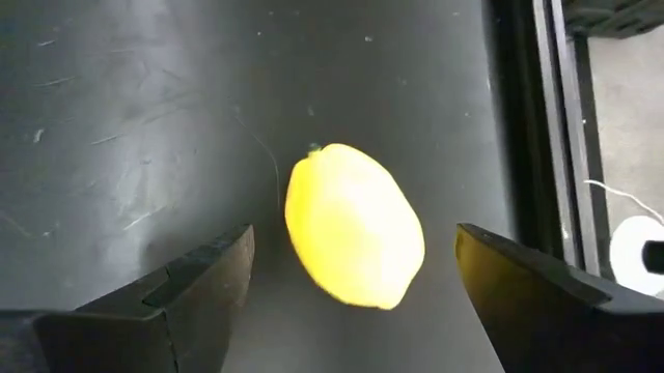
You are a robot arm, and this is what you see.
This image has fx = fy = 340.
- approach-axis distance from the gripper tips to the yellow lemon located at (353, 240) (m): 0.015
